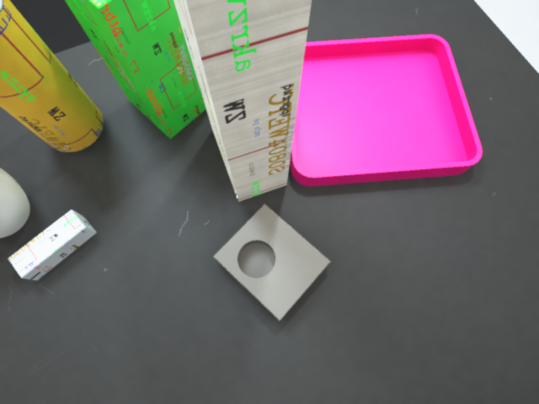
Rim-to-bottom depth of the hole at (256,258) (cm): 1.2 cm
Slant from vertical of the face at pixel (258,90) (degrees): 0 degrees
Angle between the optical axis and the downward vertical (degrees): 19 degrees
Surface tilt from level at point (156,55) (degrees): 90 degrees
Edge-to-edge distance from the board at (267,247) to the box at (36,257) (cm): 10.3 cm
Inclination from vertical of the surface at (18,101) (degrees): 0 degrees
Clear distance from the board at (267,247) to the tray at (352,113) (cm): 3.9 cm
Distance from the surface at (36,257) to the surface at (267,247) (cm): 17.6 cm
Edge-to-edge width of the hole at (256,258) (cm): 2.9 cm
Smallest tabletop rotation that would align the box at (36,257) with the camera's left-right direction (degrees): 44 degrees
